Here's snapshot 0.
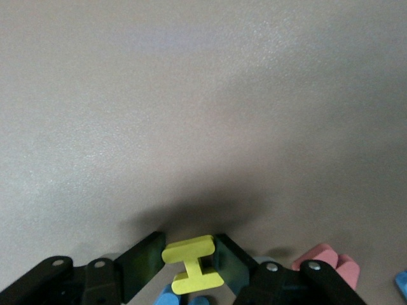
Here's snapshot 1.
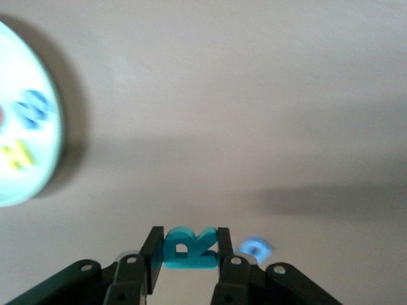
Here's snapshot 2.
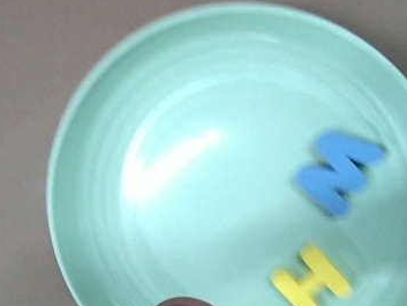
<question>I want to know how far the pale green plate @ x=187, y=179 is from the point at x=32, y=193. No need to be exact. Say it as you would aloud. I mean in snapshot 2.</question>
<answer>ten centimetres</answer>
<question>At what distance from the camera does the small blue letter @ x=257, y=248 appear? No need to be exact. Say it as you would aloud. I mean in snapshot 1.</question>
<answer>twenty-five centimetres</answer>
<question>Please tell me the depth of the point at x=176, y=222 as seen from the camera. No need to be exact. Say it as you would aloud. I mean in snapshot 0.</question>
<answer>fifteen centimetres</answer>
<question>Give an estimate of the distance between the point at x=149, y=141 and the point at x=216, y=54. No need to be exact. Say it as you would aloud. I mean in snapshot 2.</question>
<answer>six centimetres</answer>
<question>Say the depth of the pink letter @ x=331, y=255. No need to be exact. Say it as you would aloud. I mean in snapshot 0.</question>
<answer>fourteen centimetres</answer>
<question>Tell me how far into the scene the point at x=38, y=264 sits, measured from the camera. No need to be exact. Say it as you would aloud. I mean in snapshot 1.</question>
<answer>thirty-one centimetres</answer>
